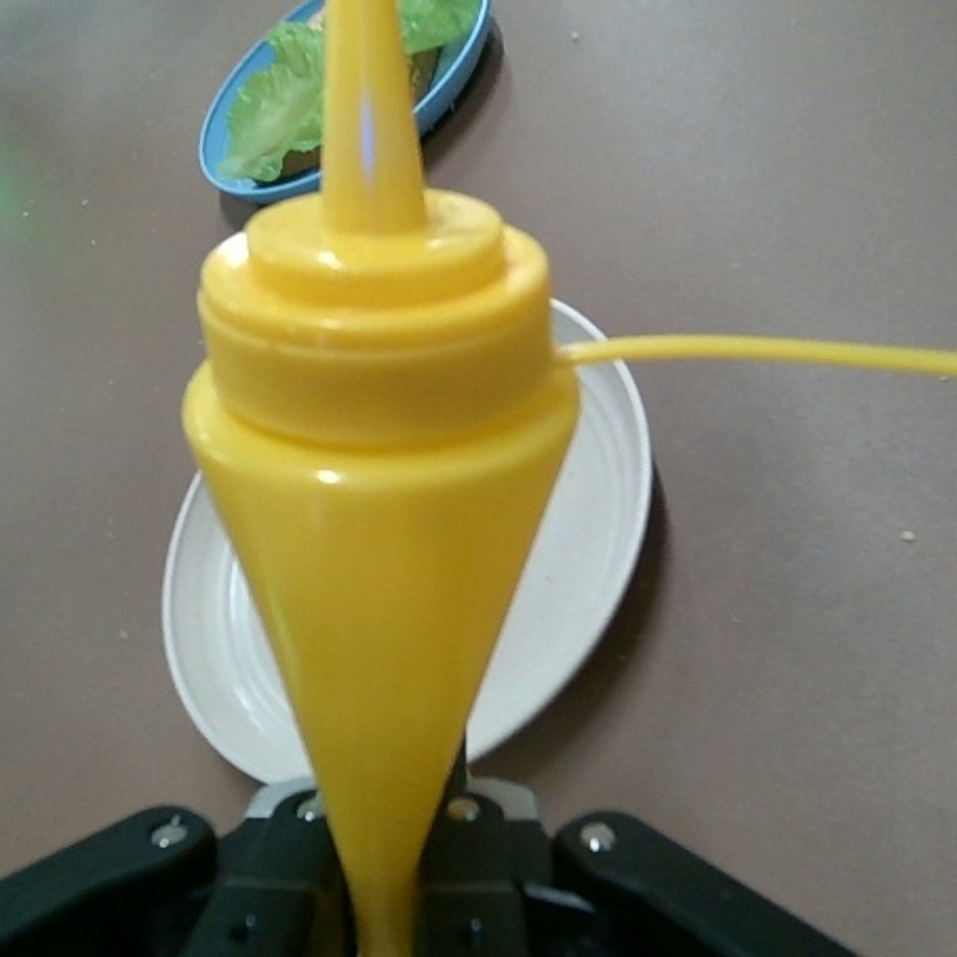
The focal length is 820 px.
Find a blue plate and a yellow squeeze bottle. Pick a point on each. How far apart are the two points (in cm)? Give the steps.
Blue plate: pixel (458, 60), depth ≈ 41.0 cm
Yellow squeeze bottle: pixel (384, 399), depth ≈ 8.5 cm
Gap in the image plane ≈ 19.4 cm
Depth gap = 41.0 − 8.5 = 32.5 cm
Total distance = √(gap in the image plane² + depth gap²) = √(19.4² + 32.5²) = 37.8 cm
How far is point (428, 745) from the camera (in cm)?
10.6
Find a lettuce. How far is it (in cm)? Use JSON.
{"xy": [277, 104], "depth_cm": 45.3}
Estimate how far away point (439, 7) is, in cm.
43.6
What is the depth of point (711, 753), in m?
0.228
